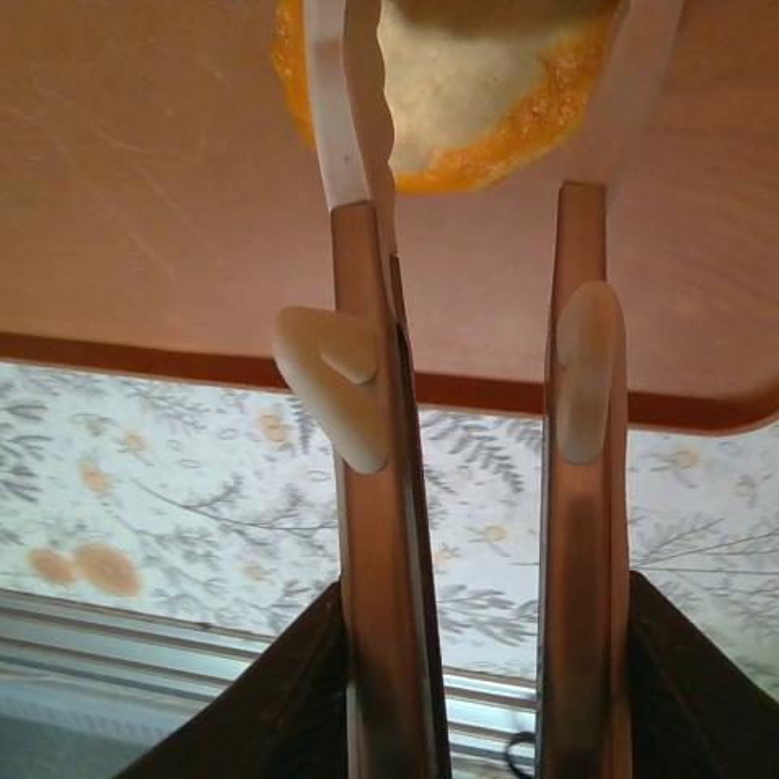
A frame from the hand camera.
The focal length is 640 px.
how much do i slide the jaws over and up or down so they're lined up on the tray seen at (136, 215)
Options: right: 5.0 inches, up: 1.0 inches | left: 5.0 inches, up: 1.0 inches | left: 5.0 inches, down: 1.0 inches | right: 5.0 inches, down: 1.0 inches

left: 5.0 inches, up: 1.0 inches

In the approach direction, what's the distance between the fingertips and the tray seen at (136, 215)?
Options: 6.7 inches | 11.7 inches

6.7 inches

